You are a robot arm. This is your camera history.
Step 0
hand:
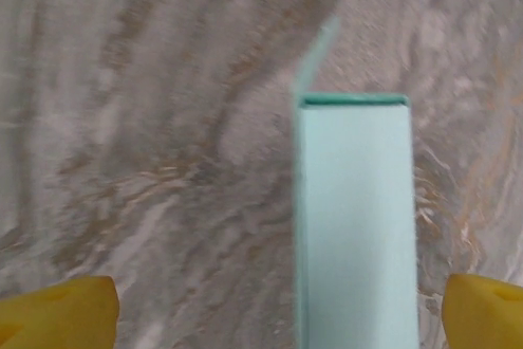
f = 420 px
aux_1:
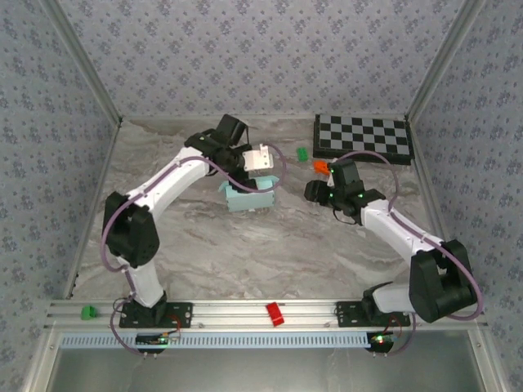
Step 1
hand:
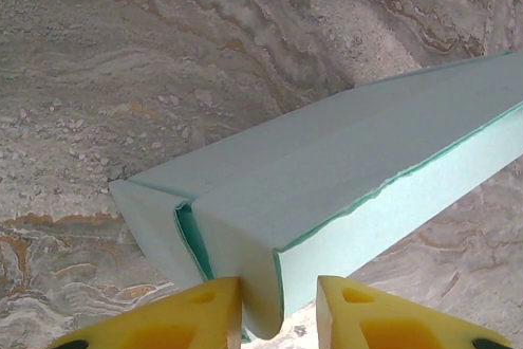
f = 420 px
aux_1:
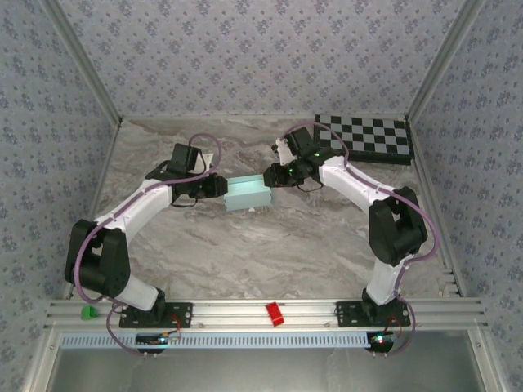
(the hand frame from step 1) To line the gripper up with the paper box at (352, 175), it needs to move 18mm right.
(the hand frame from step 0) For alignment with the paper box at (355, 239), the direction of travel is right.
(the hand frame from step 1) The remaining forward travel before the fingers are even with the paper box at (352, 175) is 18mm.
